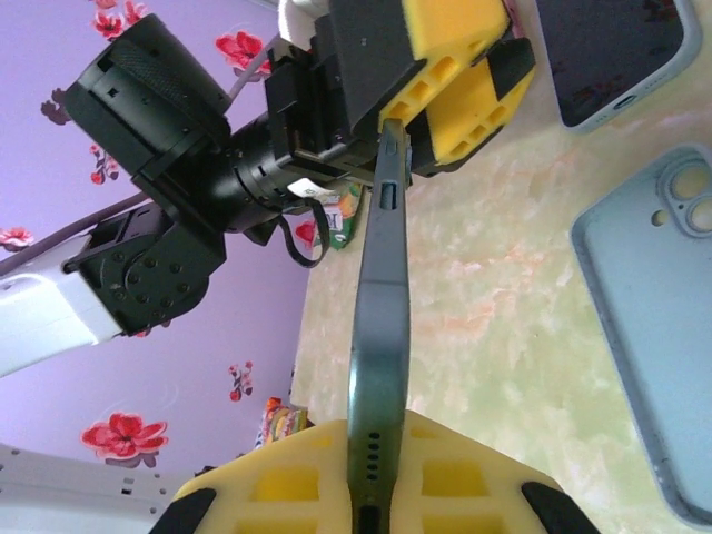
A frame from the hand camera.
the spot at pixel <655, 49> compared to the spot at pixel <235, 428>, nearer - The spot at pixel <655, 49>
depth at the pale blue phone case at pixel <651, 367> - 7.6 in
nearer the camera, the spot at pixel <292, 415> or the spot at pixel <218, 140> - The spot at pixel <218, 140>
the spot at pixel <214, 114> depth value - 9.4 in
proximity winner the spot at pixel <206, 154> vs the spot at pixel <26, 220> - The spot at pixel <206, 154>
